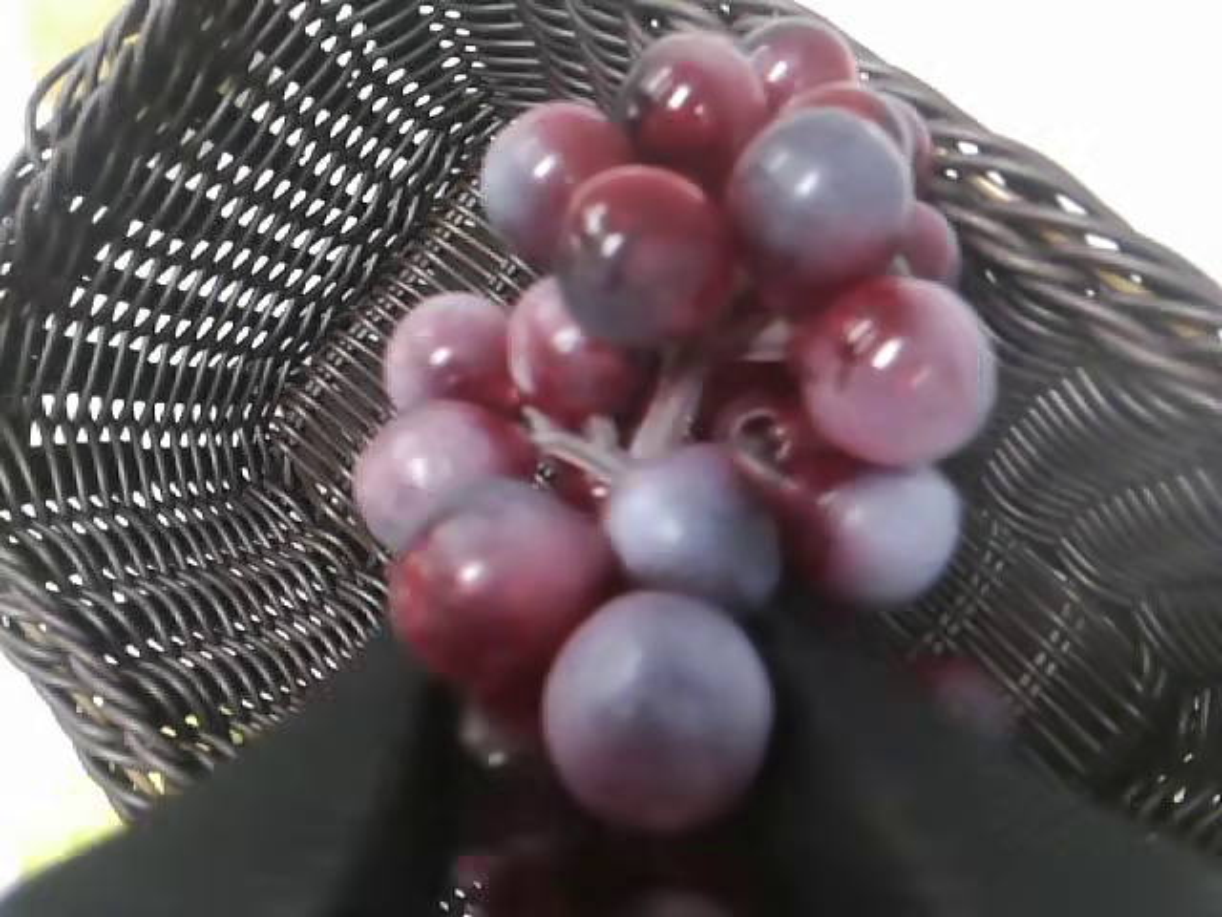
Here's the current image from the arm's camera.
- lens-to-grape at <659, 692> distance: 0.075 meters
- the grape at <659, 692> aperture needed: 0.019 meters
